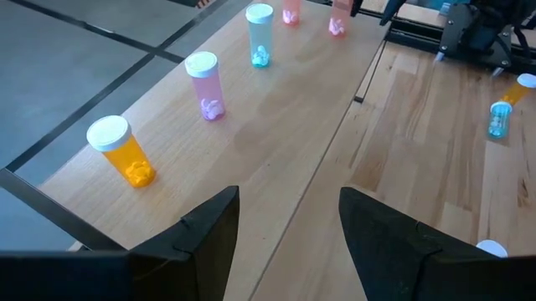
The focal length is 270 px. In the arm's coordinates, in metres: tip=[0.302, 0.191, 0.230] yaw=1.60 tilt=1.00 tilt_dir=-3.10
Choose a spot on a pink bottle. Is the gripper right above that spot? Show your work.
Pink bottle: at (202, 61)
Spot straight below the gripper: (287, 266)
Gap right in the image ≈ -0.067 m
Gap up in the image ≈ 0.142 m
Image right, in the arm's axes = (cos(yaw), sin(yaw)) = (cos(1.60), sin(1.60)) = (-0.029, 1.000)
Image up, in the arm's axes = (-sin(yaw), cos(yaw)) = (-1.000, -0.029)
Move = gap right × image right + gap up × image up = -0.067 × (-0.029, 1.000) + 0.142 × (-1.000, -0.029) = (-0.140, -0.071) m
Target = tip + move = (0.302, 0.191) + (-0.140, -0.071) = (0.162, 0.120) m
Distance to move = √((-0.140)² + (-0.071)²) = 0.157 m
Lined up (within 0.02 m)? 0.157 ≥ 0.02, so no
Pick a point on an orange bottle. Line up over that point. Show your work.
Orange bottle: at (110, 138)
Spot straight below the gripper: (287, 266)
Gap right in the image ≈ -0.114 m
Gap up in the image ≈ 0.062 m
Image right, in the arm's axes = (cos(yaw), sin(yaw)) = (cos(1.60), sin(1.60)) = (-0.029, 1.000)
Image up, in the arm's axes = (-sin(yaw), cos(yaw)) = (-1.000, -0.029)
Move = gap right × image right + gap up × image up = -0.114 × (-0.029, 1.000) + 0.062 × (-1.000, -0.029) = (-0.059, -0.116) m
Target = tip + move = (0.302, 0.191) + (-0.059, -0.116) = (0.243, 0.075) m
Distance to move = √((-0.059)² + (-0.116)²) = 0.130 m
Lined up before the move (within 0.02 m)? 0.130 ≥ 0.02, so no
